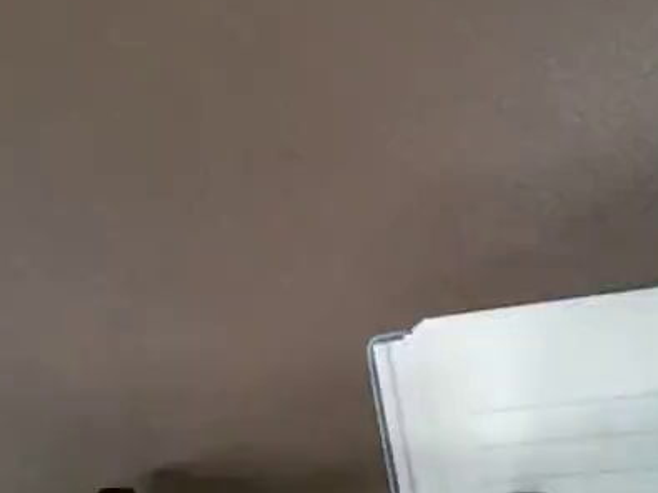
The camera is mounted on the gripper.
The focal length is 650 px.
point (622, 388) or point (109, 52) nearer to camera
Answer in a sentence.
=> Of point (622, 388) and point (109, 52), the one in front from the camera's view is point (622, 388).
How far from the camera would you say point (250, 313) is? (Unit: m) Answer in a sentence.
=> From the lens, point (250, 313) is about 0.155 m away.
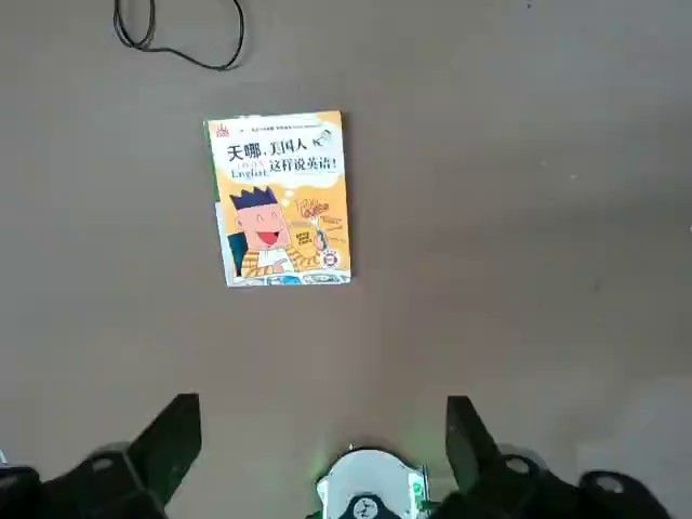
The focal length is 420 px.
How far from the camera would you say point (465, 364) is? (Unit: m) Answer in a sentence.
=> From the lens, point (465, 364) is about 0.678 m away.
